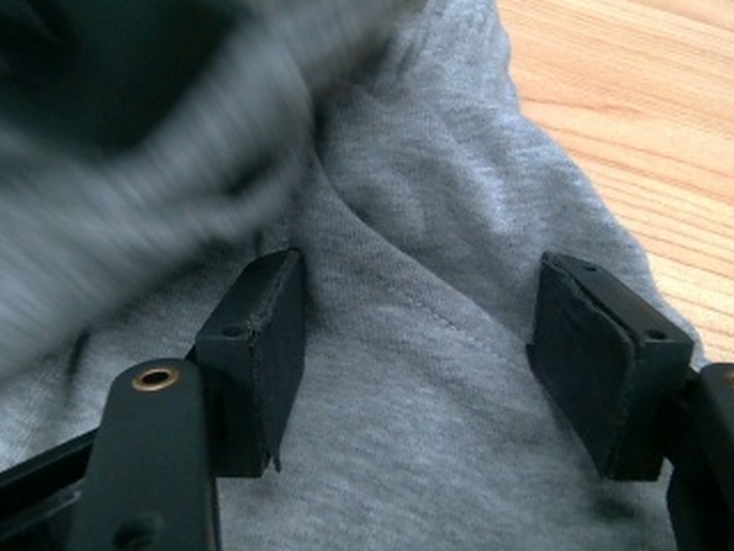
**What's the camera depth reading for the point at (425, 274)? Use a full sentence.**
The point at (425, 274) lies at roughly 9.7 cm from the camera.

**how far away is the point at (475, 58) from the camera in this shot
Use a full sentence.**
The distance between the lens and the point at (475, 58) is 14.6 cm.

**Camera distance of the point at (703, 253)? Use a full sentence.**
The distance between the lens and the point at (703, 253) is 12.1 cm.

